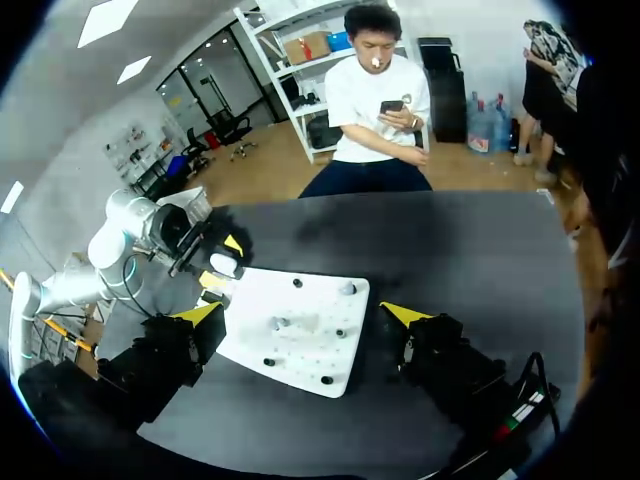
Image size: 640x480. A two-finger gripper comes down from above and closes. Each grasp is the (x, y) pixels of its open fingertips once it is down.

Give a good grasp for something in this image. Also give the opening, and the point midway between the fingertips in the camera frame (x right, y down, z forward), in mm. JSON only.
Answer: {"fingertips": [[274, 338], [289, 316]], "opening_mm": 37, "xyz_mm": [-35, 125, 260]}

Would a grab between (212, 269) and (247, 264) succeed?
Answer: Yes

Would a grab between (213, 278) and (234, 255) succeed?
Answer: No

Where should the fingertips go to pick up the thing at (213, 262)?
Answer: [[213, 271], [245, 264]]

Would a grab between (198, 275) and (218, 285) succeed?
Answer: Yes

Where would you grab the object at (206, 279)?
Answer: [[203, 294], [212, 266]]

